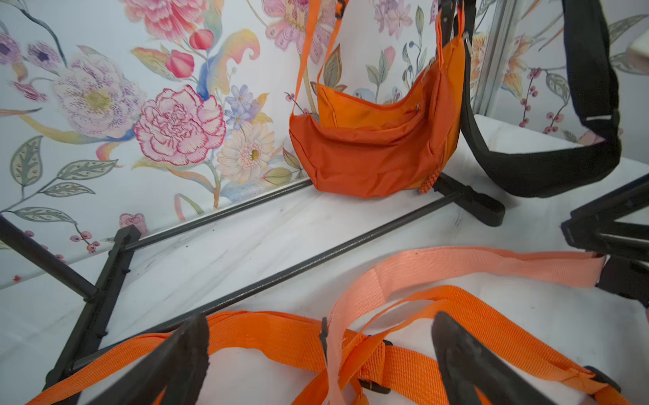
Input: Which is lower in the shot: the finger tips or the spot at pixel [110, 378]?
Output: the spot at pixel [110, 378]
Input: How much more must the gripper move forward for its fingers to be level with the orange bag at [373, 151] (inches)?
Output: 12.4
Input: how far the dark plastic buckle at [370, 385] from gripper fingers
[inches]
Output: 5.7
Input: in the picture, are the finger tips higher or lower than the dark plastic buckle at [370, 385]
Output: higher
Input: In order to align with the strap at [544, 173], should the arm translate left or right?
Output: right
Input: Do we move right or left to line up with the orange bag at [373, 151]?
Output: right
